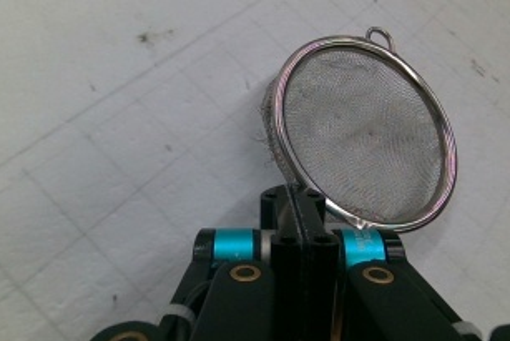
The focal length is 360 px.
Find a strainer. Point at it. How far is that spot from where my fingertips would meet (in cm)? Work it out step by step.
Where the fingertips would meet: at (285, 223), depth ≈ 11.4 cm
Strainer: at (362, 138), depth ≈ 11.9 cm
Forward = object depth − fingertip depth = 11.9 − 11.4 = 0.5 cm
Right of the fingertips ≈ 2.6 cm
Down from the fingertips ≈ -2.7 cm
Straight-line distance = √(forward² + right² + down²) = √(0.5² + 2.6² + (-2.7)²) = 3.8 cm
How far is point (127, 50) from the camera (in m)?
0.125
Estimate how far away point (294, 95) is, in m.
0.118
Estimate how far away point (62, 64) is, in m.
0.117
